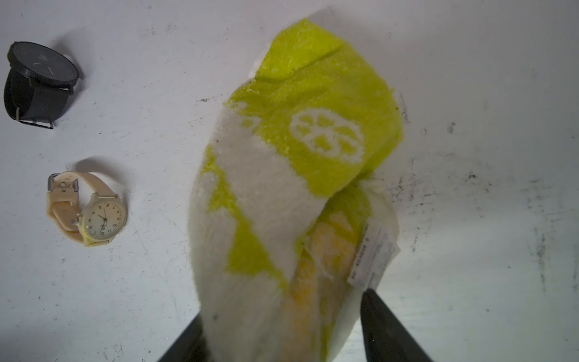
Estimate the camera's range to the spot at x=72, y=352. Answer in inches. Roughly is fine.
Close to 8 in.
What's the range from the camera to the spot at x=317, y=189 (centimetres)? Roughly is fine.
Approximately 7 cm.
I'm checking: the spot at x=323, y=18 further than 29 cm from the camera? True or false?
false
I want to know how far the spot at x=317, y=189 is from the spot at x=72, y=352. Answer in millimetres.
My estimate is 278 mm.
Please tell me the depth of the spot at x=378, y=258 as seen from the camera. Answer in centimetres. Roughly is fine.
I'd estimate 11 cm.
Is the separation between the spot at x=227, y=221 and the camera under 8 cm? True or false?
true
